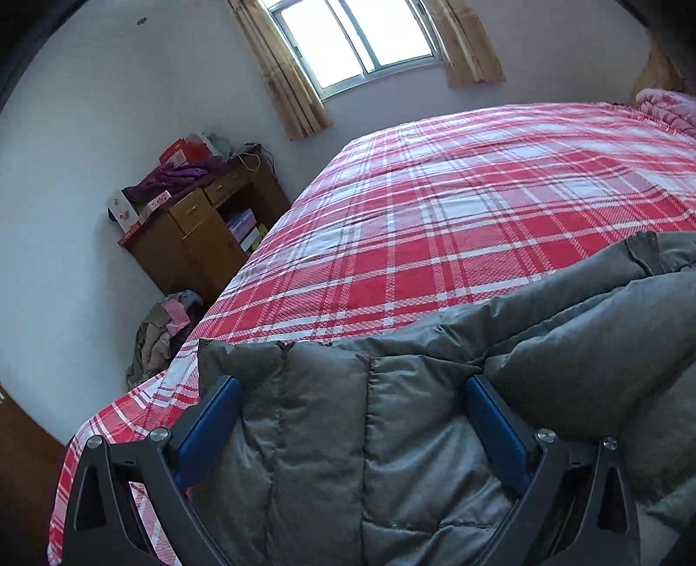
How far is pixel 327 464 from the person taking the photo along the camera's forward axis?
0.081 metres

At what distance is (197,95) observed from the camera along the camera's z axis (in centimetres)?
149.7

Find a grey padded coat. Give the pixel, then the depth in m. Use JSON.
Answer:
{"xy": [391, 413], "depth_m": 0.092}

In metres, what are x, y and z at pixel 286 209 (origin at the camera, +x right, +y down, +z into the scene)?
(-0.524, -0.741, 2.071)

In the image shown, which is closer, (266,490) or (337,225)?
(266,490)

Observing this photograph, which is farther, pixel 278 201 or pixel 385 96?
pixel 278 201

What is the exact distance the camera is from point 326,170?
27.67 inches

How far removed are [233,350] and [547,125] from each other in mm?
738

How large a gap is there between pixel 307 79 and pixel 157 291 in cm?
179.5

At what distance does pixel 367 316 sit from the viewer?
7.40 inches

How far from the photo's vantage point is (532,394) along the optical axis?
0.079 metres

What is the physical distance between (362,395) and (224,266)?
1.521m

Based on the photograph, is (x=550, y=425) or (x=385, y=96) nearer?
(x=550, y=425)

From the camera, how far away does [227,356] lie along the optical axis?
0.113 meters

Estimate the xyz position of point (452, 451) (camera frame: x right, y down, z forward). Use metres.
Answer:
(0.036, 0.054, 0.080)

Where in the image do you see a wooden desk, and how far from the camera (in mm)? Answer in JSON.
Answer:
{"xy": [195, 235], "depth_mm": 1226}

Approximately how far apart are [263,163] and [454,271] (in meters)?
2.084

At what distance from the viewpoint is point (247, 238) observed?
1685 millimetres

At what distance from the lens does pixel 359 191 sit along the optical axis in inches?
15.83
